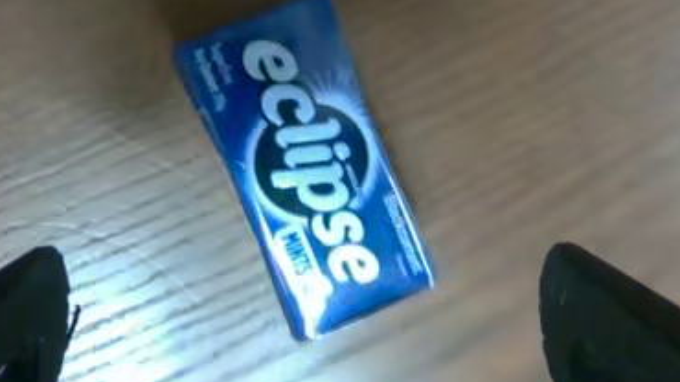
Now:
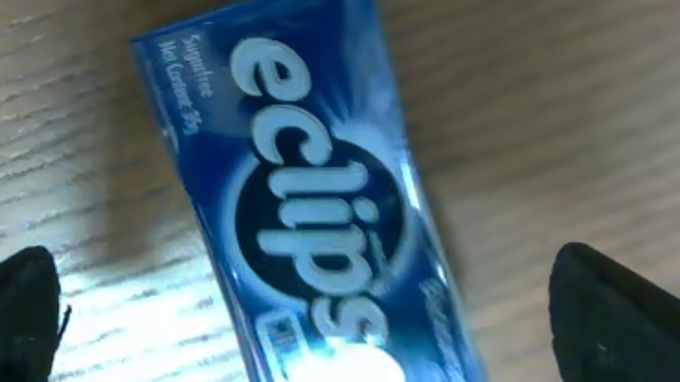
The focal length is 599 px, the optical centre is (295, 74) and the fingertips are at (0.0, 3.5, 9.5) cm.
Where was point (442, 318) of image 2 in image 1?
[399, 219]
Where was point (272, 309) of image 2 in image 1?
[285, 225]
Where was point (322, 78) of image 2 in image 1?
[305, 64]
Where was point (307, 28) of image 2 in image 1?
[293, 32]
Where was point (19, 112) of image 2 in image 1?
[80, 114]
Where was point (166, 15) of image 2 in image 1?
[191, 30]
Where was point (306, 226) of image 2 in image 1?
[302, 165]
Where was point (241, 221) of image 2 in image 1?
[258, 166]
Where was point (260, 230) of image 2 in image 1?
[272, 171]
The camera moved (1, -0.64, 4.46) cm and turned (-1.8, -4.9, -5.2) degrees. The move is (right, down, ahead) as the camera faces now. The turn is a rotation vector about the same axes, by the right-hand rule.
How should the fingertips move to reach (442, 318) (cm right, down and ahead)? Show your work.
Same point in image 1: (399, 219)
Lens distortion: small
Without the rotation = (399, 219) rotated by (1.8, 4.9, 5.2) degrees = (439, 213)
Parallax in y = 213 - 318 = -105 px
Pixels from centre = 213 - 74 = 139 px
Depth = (focal length * move down - pixels from centre * move ahead) / parallax = (599 * (-0.64) - 139 * 4.46) / (-105) = (-383.36 - 619.94) / (-105) = -1003.3 / (-105) = 9.6 cm
Right of the camera = (x - centre x) * depth / focal length = (442 - 295) * 9.6 / 599 = 2.4 cm
Down from the camera = (y - centre y) * depth / focal length = (318 - 74) * 9.6 / 599 = 3.9 cm
From the fingertips = (right, down, depth) - fingertips = (2.4, 3.9, 9.6) - (0.0, 3.5, 9.5) = (2.4, 0.4, 0.1) cm
Would the fingertips close on that exact spot? maybe
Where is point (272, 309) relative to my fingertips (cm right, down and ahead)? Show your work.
Same point in image 1: (285, 225)
Lens distortion: small
Without the rotation = (285, 225) rotated by (1.8, 4.9, 5.2) degrees = (323, 206)
Parallax in y = 206 - 309 = -103 px
Pixels from centre = 206 - 74 = 132 px
Depth = (focal length * move down - pixels from centre * move ahead) / parallax = (599 * (-0.64) - 132 * 4.46) / (-103) = (-383.36 - 588.72) / (-103) = -972.08 / (-103) = 9.4 cm
Right of the camera = (x - centre x) * depth / focal length = (272 - 295) * 9.4 / 599 = -0.4 cm
Down from the camera = (y - centre y) * depth / focal length = (309 - 74) * 9.4 / 599 = 3.7 cm
From the fingertips = (right, down, depth) - fingertips = (-0.4, 3.7, 9.4) - (0.0, 3.5, 9.5) = (-0.4, 0.2, -0.1) cm
Would the fingertips close on that exact spot? yes
